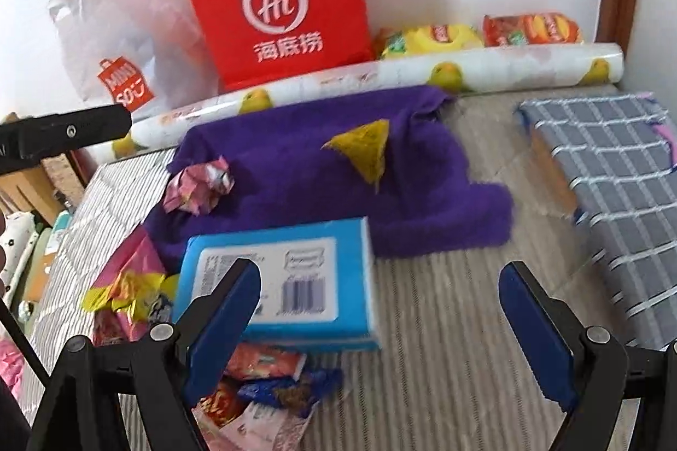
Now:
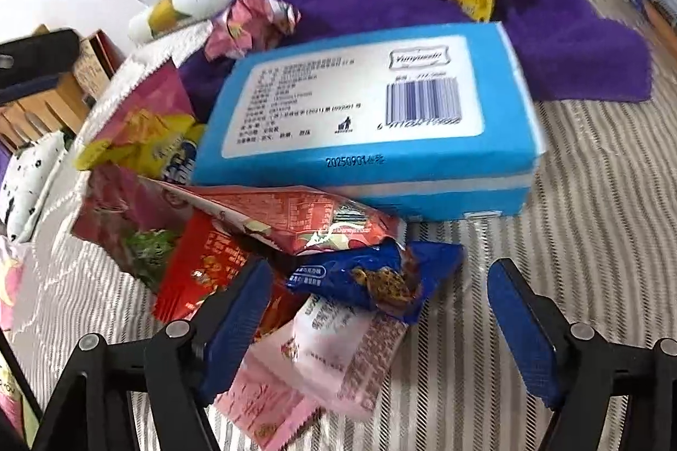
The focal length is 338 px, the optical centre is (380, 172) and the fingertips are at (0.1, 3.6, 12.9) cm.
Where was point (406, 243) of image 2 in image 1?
[304, 371]
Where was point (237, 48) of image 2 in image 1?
[188, 204]
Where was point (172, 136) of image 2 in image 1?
[151, 291]
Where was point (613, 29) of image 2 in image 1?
[474, 192]
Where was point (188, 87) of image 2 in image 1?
[156, 245]
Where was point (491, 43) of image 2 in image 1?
[353, 244]
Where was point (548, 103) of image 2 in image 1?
[417, 258]
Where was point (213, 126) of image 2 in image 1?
[180, 294]
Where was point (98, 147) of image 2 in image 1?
[99, 295]
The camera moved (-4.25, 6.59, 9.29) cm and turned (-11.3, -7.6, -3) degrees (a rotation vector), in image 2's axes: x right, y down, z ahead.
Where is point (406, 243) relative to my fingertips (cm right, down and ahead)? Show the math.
Match in image 1: (304, 371)
Lens distortion: too large to triangulate
Estimated depth: about 14.3 cm
Right of the camera = (x - centre x) * depth / focal length = (406 - 380) * 14.3 / 338 = 1.1 cm
Down from the camera = (y - centre y) * depth / focal length = (243 - 172) * 14.3 / 338 = 3.0 cm
Offset = (right, down, depth) - fingertips = (1.1, 3.0, 14.3) - (0.1, 3.6, 12.9) = (1.0, -0.6, 1.4) cm
Would closing now pinch that exact spot? maybe
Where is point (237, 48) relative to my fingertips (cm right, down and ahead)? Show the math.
Match in image 1: (188, 204)
Lens distortion: too large to triangulate
Estimated depth: about 25.5 cm
Right of the camera: about -12.1 cm
Down from the camera: about -10.5 cm
Offset = (right, down, depth) - fingertips = (-12.1, -10.5, 25.5) - (0.1, 3.6, 12.9) = (-12.2, -14.1, 12.6) cm
Would closing now pinch that exact spot? no
